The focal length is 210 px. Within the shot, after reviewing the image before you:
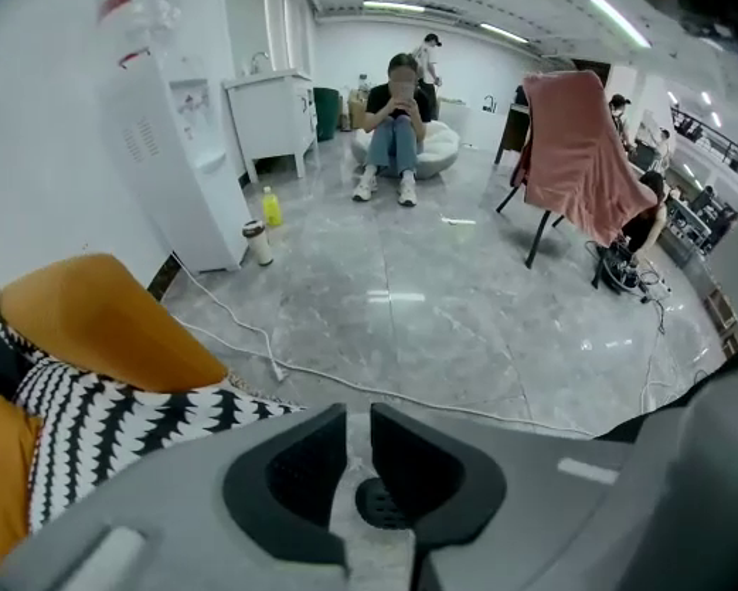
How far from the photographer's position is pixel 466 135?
3.07 meters

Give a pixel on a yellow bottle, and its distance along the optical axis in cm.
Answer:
(272, 207), 103.3 cm

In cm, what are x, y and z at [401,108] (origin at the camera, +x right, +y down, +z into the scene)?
(20.5, -116.2, 108.8)

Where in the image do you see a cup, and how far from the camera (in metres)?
(251, 243), 0.786 metres

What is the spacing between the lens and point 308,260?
3.023 ft

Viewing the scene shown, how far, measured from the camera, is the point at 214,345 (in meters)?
0.62

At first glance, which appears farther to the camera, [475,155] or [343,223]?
[475,155]

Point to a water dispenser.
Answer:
(184, 125)

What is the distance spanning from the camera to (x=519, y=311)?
807 mm

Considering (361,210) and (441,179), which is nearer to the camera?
(361,210)

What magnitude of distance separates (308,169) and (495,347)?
78.82 inches

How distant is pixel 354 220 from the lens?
1167 millimetres

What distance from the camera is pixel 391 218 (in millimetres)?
1199

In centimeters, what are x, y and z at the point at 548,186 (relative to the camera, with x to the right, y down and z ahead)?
(88.6, -54.4, 81.7)

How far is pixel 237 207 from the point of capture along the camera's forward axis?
0.81m

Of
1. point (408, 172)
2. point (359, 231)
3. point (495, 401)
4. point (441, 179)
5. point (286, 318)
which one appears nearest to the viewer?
point (495, 401)

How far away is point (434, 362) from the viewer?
645 mm

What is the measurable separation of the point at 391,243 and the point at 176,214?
3.054 feet

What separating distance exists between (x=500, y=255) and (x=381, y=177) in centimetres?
113.1

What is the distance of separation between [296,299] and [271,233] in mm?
515
